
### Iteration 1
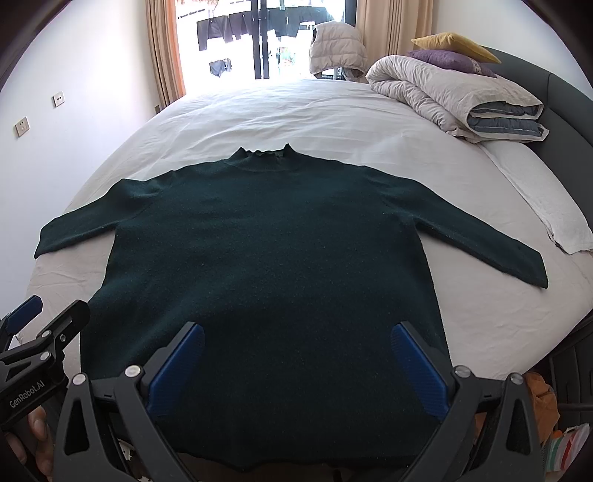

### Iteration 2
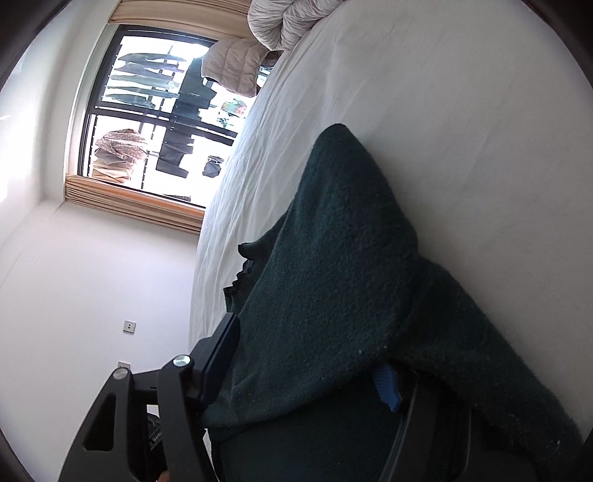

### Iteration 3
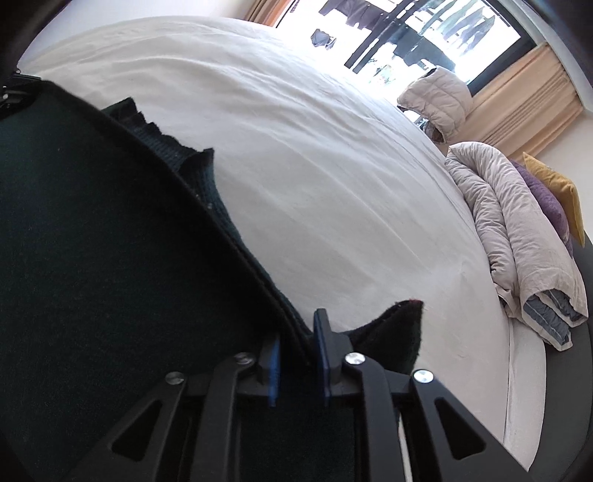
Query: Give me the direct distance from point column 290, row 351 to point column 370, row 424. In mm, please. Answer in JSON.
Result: {"answer_mm": 68}
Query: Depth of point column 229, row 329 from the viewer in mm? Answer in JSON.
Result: {"answer_mm": 108}
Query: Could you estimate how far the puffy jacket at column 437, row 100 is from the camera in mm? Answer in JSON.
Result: {"answer_mm": 1183}
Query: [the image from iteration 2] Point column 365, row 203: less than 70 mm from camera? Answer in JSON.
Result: {"answer": false}
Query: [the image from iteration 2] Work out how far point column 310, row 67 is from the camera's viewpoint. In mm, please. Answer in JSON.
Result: {"answer_mm": 327}
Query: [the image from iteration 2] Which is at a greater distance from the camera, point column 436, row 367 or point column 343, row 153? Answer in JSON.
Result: {"answer": "point column 343, row 153"}
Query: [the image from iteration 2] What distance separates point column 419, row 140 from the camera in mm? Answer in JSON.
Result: {"answer_mm": 103}
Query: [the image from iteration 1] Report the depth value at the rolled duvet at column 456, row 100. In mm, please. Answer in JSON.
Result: {"answer_mm": 570}
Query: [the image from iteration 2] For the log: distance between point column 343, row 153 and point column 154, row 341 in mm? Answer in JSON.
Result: {"answer_mm": 1666}
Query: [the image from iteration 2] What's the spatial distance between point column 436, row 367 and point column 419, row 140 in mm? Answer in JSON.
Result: {"answer_mm": 114}
